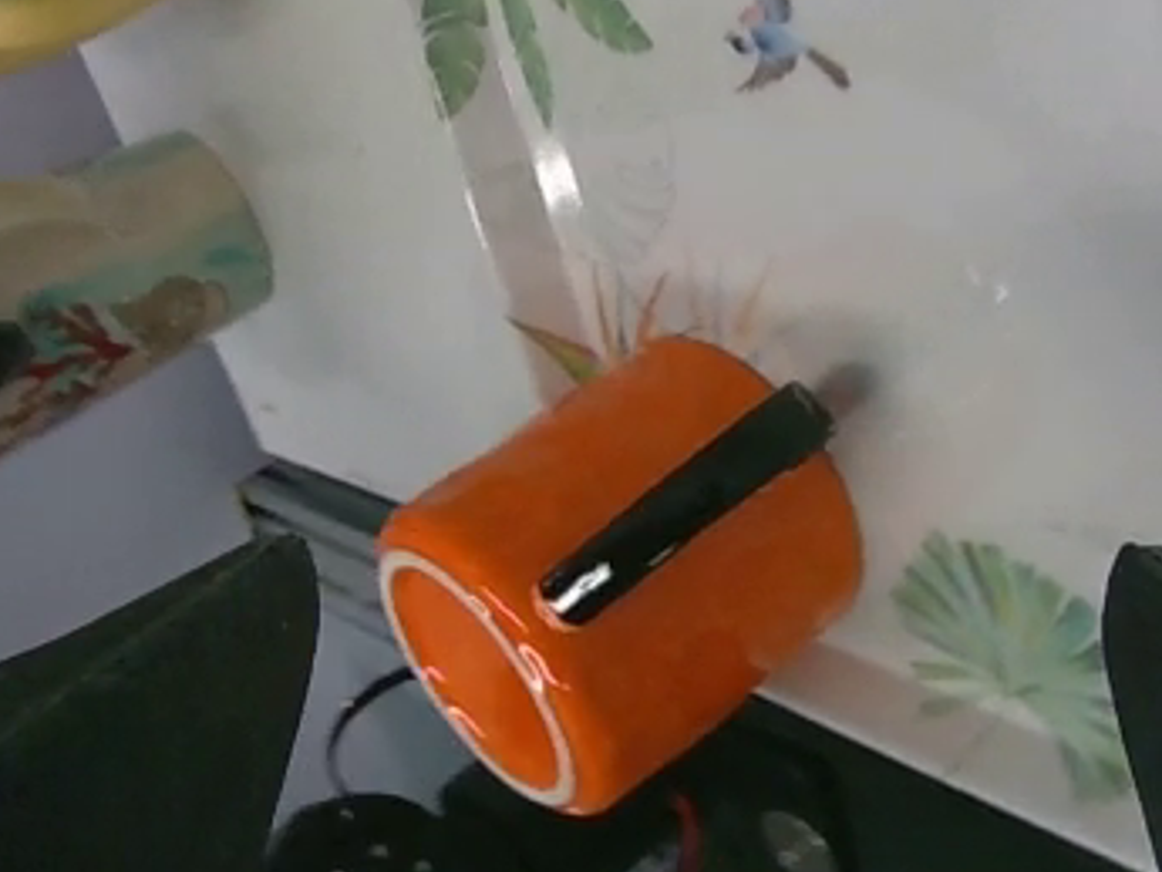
Q: If the yellow handle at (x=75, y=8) swapped spots with whatever lies at the centre of the frame, would the yellow handle head left or right?
A: right
Q: If a cloth were dragged sideways across the view toward the left, which would be the final one it met, the orange mug or the yellow handle?
A: the yellow handle
Q: Cutting away the image from the top down, is the orange mug gone before the yellow handle?
A: no
